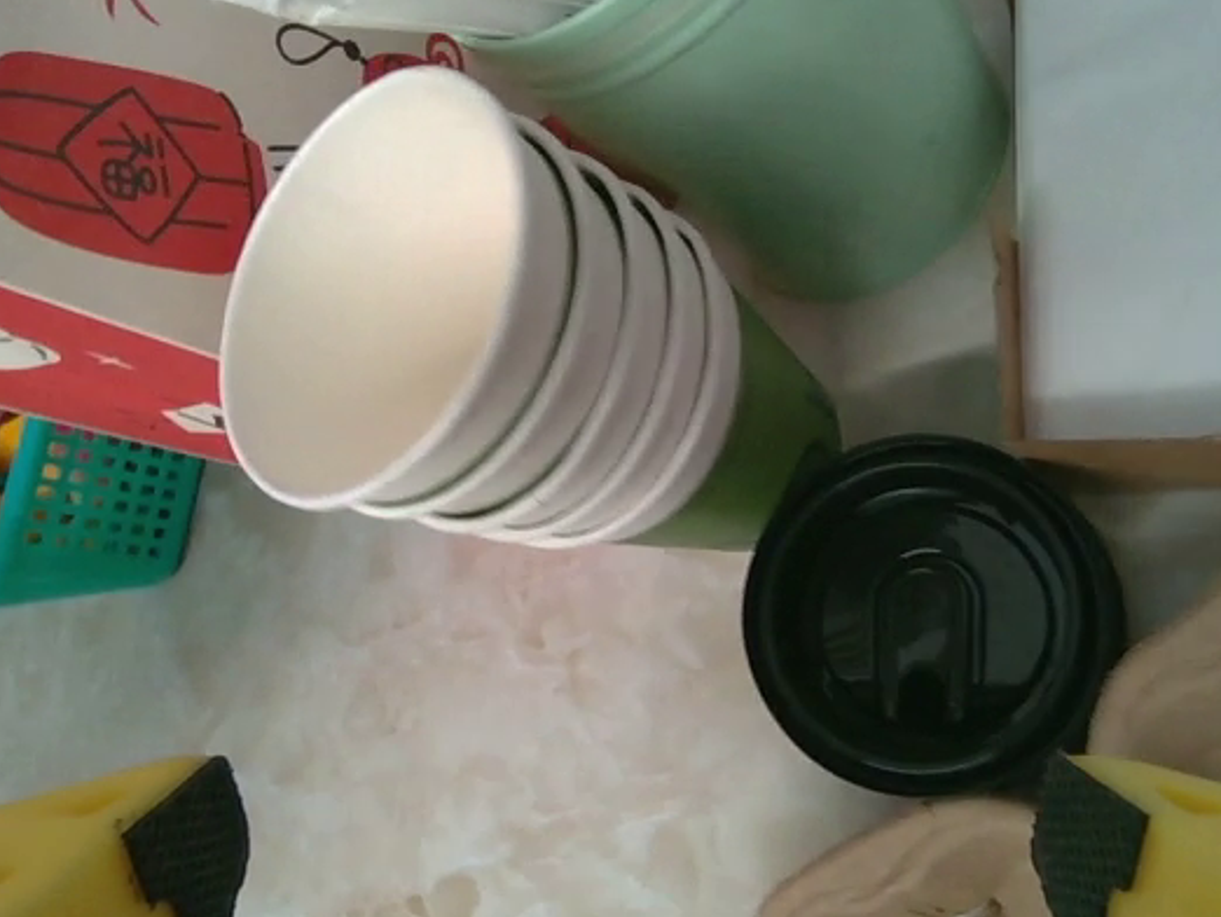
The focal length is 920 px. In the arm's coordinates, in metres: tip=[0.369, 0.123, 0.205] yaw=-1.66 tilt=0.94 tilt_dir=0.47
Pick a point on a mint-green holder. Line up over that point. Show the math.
Mint-green holder: at (789, 69)
Going straight down, the gripper lands at: (1026, 768)
Error right in the image ≈ -0.015 m
Error up in the image ≈ 0.152 m
Image right, in the arm's axes = (cos(yaw), sin(yaw)) = (cos(-1.66), sin(-1.66)) = (-0.089, -0.996)
Image up, in the arm's axes = (-sin(yaw), cos(yaw)) = (0.996, -0.089)
Move = error right × image right + error up × image up = -0.015 × (-0.089, -0.996) + 0.152 × (0.996, -0.089) = (0.153, 0.001) m
Target = tip + move = (0.369, 0.123) + (0.153, 0.001) = (0.522, 0.124) m
Distance to move = √(0.153² + 0.001²) = 0.153 m
Lined up before moving (within 0.02 m)? 0.153 ≥ 0.02, so no
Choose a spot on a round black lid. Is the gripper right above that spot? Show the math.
Round black lid: at (934, 609)
Going straight down, the gripper lands at: (1026, 768)
Error right in the image ≈ -0.022 m
Error up in the image ≈ 0.040 m
Image right, in the arm's axes = (cos(yaw), sin(yaw)) = (cos(-1.66), sin(-1.66)) = (-0.089, -0.996)
Image up, in the arm's axes = (-sin(yaw), cos(yaw)) = (0.996, -0.089)
Move = error right × image right + error up × image up = -0.022 × (-0.089, -0.996) + 0.040 × (0.996, -0.089) = (0.042, 0.018) m
Target = tip + move = (0.369, 0.123) + (0.042, 0.018) = (0.411, 0.141) m
Distance to move = √(0.042² + 0.018²) = 0.046 m
Lined up (within 0.02 m)? 0.046 ≥ 0.02, so no
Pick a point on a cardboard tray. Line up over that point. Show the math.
Cardboard tray: at (1201, 462)
Going straight down, the gripper lands at: (1026, 768)
Error right in the image ≈ 0.045 m
Error up in the image ≈ 0.067 m
Image right, in the arm's axes = (cos(yaw), sin(yaw)) = (cos(-1.66), sin(-1.66)) = (-0.089, -0.996)
Image up, in the arm's axes = (-sin(yaw), cos(yaw)) = (0.996, -0.089)
Move = error right × image right + error up × image up = 0.045 × (-0.089, -0.996) + 0.067 × (0.996, -0.089) = (0.063, -0.051) m
Target = tip + move = (0.369, 0.123) + (0.063, -0.051) = (0.432, 0.072) m
Distance to move = √(0.063² + (-0.051)²) = 0.081 m
Lined up before moving (within 0.02 m)? 0.081 ≥ 0.02, so no
